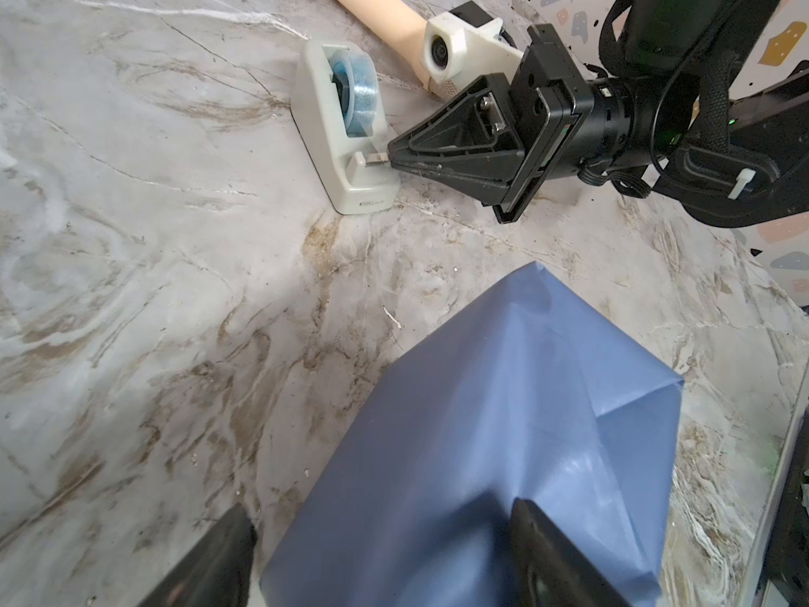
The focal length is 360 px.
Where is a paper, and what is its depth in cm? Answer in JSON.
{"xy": [488, 428], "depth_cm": 10.1}
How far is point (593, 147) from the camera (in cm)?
23.5
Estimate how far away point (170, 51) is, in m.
0.28
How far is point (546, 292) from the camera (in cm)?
12.5
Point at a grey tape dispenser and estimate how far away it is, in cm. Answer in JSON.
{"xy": [343, 132], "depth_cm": 26.2}
